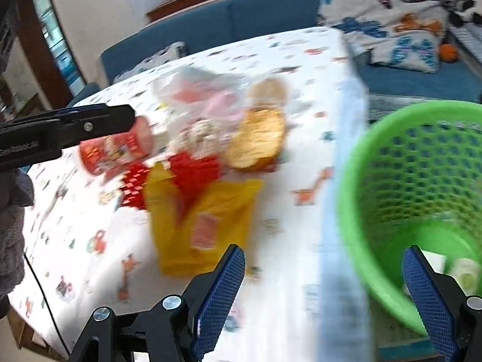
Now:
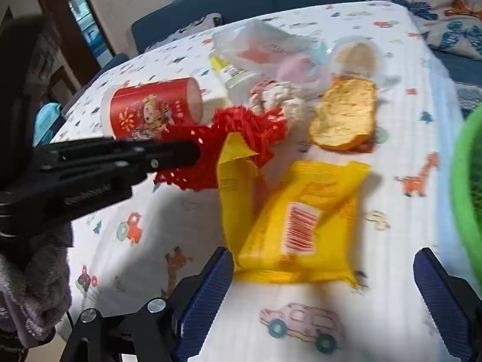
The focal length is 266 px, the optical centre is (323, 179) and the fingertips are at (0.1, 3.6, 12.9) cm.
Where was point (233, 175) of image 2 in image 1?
[158, 193]
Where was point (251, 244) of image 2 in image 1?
[173, 245]
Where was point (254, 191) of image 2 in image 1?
[177, 206]
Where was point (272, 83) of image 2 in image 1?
[197, 121]
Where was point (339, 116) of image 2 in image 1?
[254, 142]
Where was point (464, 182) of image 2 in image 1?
[349, 191]
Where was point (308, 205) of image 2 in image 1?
[211, 214]
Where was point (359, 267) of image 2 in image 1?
[255, 264]
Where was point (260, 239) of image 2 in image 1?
[179, 242]
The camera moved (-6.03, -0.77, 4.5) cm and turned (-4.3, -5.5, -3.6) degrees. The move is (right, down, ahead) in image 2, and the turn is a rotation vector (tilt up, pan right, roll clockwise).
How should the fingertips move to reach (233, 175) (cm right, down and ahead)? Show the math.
Same point in image 1: (158, 193)
Lens distortion: too large to triangulate
Estimated depth ≈ 14.6 cm
Right of the camera ≈ -5.1 cm
Down from the camera ≈ -0.2 cm
Offset = (right, down, depth) − fingertips = (-5.1, -0.2, 14.6) − (0.1, 3.6, 12.9) = (-5.2, -3.8, 1.7) cm
Between the fingers? no
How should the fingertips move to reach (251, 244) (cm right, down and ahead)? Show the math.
Same point in image 1: (173, 245)
Lens distortion: too large to triangulate
Estimated depth ≈ 15.0 cm
Right of the camera ≈ -4.2 cm
Down from the camera ≈ 3.8 cm
Offset = (right, down, depth) − fingertips = (-4.2, 3.8, 15.0) − (0.1, 3.6, 12.9) = (-4.3, 0.2, 2.1) cm
Between the fingers? no
